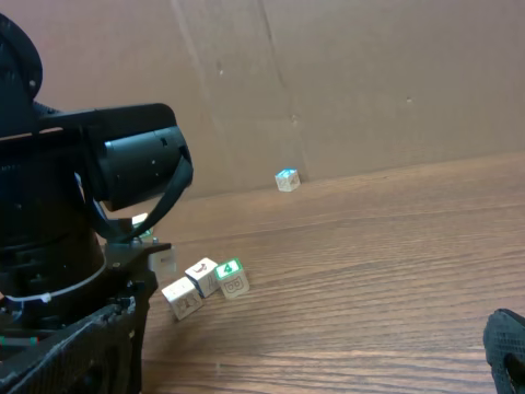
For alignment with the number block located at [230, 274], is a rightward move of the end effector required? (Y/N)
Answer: N
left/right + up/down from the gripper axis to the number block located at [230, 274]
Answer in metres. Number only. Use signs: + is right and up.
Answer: (-0.098, -0.172)
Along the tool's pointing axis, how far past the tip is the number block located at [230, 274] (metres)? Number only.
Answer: 0.251
